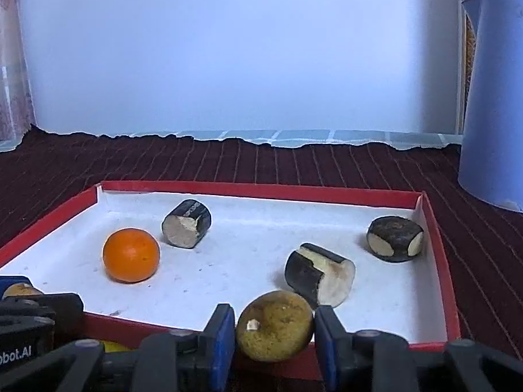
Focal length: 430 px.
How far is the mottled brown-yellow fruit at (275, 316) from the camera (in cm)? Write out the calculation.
Real size ≈ 2.3 cm
Edge pixels: (275, 291), (275, 362)
Apparent size = 362 − 291 = 71 px
Depth = focal length × real size / apparent size = 430 × 2.3 / 71 = 13.9 cm
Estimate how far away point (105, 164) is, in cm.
59.0
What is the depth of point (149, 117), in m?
1.073
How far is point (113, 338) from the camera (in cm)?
22.3
